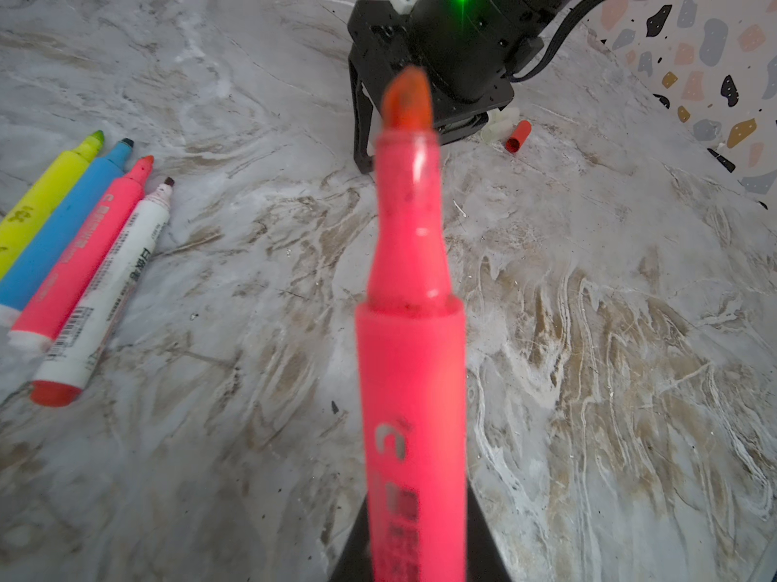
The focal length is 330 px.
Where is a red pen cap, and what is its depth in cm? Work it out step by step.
Pixel: (519, 136)
Edge pixels: (509, 151), (529, 121)
Size in pixels = √((529 - 509)² + (151 - 121)²) = 36 px
Real size ≈ 3.8 cm
Distance from the camera = focal length × real size / size in pixels = 330 × 3.8 / 36 = 34.8 cm
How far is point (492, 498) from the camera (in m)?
0.186
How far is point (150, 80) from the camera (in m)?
0.245
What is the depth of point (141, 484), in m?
0.145
